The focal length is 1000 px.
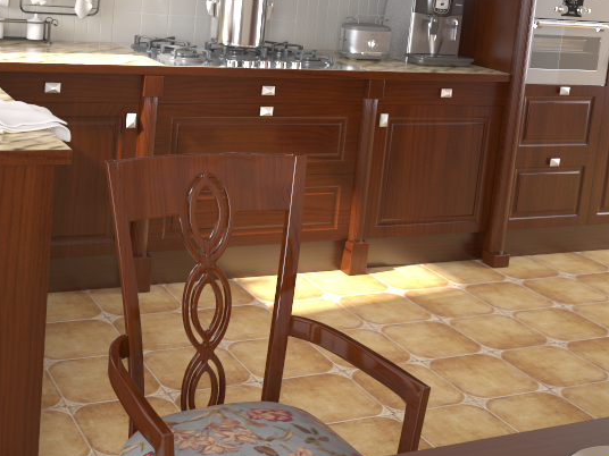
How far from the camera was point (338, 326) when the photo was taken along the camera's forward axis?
137 inches

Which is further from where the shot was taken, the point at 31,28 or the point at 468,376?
the point at 31,28

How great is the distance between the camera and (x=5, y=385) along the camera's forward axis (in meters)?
2.14

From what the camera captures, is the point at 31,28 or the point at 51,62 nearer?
the point at 51,62

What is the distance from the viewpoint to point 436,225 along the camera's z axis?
418cm

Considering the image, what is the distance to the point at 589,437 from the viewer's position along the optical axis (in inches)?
46.9

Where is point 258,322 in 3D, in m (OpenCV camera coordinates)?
(-0.16, 0.31, 3.44)

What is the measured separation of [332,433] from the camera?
4.95ft

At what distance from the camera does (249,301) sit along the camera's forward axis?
362cm

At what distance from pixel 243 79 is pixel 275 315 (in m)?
2.07

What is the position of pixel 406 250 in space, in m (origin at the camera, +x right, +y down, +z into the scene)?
(0.41, 0.09, 4.17)

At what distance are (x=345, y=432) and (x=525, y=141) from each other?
1958 mm

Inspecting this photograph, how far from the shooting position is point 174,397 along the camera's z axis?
2.85m

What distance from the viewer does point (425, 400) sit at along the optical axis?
4.73 feet

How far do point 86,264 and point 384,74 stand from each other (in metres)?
1.31

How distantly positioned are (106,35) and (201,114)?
639 mm

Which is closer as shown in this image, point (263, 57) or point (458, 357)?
point (458, 357)

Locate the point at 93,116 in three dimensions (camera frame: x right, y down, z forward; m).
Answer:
(-0.71, -0.38, 3.35)

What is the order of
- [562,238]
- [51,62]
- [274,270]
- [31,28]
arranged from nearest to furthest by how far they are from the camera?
[51,62] < [31,28] < [274,270] < [562,238]

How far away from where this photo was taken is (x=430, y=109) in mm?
3996

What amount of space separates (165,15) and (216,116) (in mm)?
654

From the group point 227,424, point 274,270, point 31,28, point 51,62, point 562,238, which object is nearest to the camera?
point 227,424

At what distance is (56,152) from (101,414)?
0.94 meters
